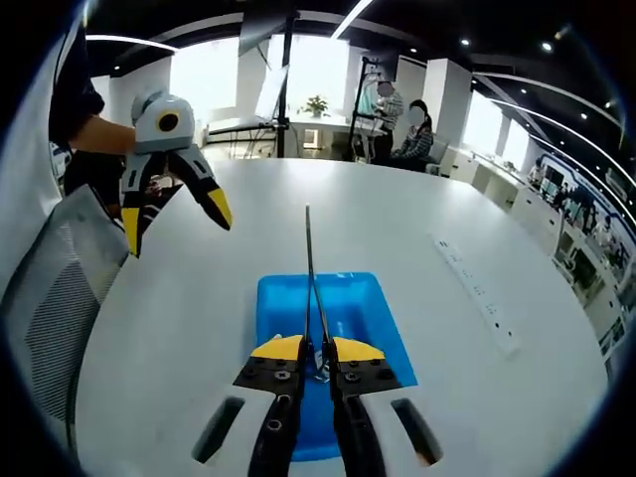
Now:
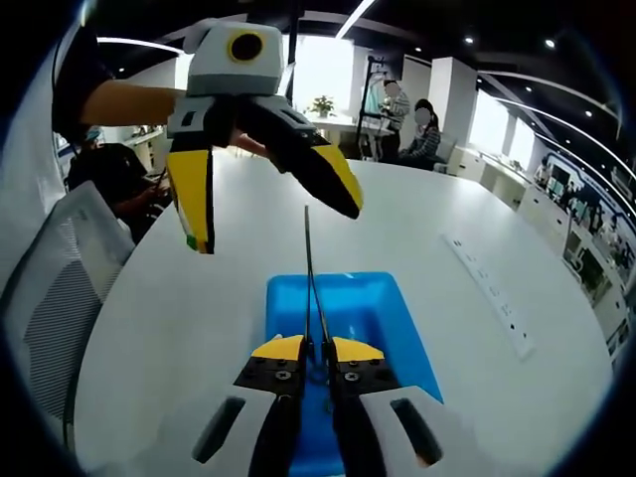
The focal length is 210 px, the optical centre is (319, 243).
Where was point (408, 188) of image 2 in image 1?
[398, 190]
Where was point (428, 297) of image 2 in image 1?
[413, 296]
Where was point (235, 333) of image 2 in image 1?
[228, 329]
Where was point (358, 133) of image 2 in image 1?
[351, 133]
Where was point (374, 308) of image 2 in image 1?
[359, 306]
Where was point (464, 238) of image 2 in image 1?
[451, 239]
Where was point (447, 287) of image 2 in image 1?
[432, 287]
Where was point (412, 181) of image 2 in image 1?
[402, 182]
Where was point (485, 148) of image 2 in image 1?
[478, 149]
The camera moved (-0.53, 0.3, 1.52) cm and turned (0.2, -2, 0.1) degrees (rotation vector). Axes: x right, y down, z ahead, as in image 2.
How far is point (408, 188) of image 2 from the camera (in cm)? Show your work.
Same point in image 1: (398, 190)
Lens distortion: too large to triangulate
Depth by eye ≈ 54.7 cm
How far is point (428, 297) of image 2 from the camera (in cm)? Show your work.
Same point in image 1: (413, 296)
Lens distortion: too large to triangulate
Depth by eye ≈ 24.5 cm
